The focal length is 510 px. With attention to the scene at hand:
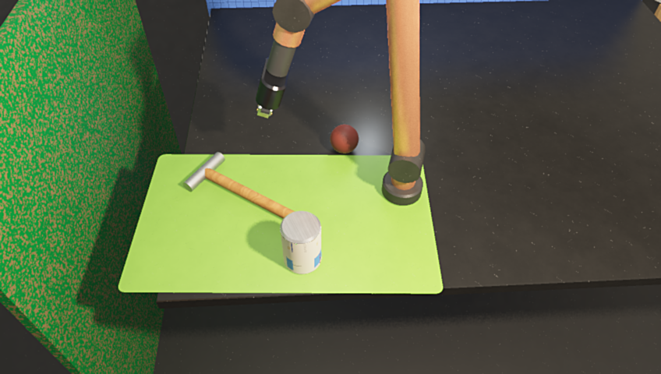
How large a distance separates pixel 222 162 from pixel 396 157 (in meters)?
0.406

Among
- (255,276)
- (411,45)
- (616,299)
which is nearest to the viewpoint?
(411,45)

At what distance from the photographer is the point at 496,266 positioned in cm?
99.1

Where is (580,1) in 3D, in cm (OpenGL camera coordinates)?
(81.8, 60.9, -166.1)

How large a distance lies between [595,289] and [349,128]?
1266 millimetres

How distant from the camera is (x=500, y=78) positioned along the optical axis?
4.547 feet

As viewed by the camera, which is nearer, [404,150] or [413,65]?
[413,65]

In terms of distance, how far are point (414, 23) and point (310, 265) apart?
0.465 metres

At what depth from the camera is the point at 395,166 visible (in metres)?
1.010

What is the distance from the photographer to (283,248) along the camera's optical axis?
94.2 centimetres

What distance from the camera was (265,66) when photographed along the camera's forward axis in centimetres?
97.1

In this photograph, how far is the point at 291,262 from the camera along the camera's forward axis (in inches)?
37.27

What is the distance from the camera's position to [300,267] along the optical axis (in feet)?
3.127

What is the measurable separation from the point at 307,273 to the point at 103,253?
617 mm

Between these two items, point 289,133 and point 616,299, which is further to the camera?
point 616,299

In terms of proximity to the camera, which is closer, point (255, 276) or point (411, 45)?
point (411, 45)

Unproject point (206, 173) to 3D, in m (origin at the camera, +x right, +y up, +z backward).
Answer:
(-0.273, 0.030, -1.116)

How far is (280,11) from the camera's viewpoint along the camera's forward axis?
0.849 m

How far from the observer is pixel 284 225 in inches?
36.01

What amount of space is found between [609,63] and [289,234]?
110.2cm

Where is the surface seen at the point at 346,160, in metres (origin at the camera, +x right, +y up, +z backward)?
(0.037, 0.060, -1.175)

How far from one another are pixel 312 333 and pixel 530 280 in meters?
0.941

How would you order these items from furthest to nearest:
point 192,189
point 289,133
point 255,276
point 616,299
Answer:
1. point 616,299
2. point 289,133
3. point 192,189
4. point 255,276
